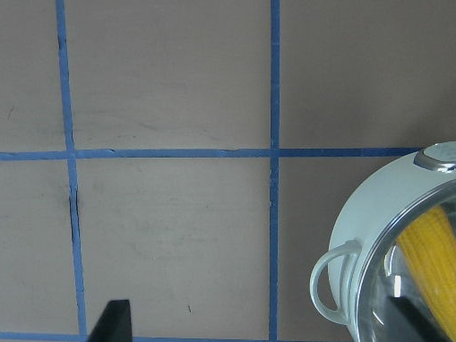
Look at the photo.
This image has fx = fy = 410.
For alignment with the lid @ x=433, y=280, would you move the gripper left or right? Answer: Right for the lid @ x=433, y=280.
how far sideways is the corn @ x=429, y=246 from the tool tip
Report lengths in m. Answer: That's 0.18 meters right.
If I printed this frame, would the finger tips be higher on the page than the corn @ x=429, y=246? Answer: No.
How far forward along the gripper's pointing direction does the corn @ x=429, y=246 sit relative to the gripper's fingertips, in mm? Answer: 214 millimeters ahead.
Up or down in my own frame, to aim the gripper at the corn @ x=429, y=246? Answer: Shift down.
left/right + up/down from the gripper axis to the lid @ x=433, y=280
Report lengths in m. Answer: The gripper should go 0.19 meters right and 0.08 meters down.
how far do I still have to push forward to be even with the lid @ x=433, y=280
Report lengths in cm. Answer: Around 22 centimeters to go.
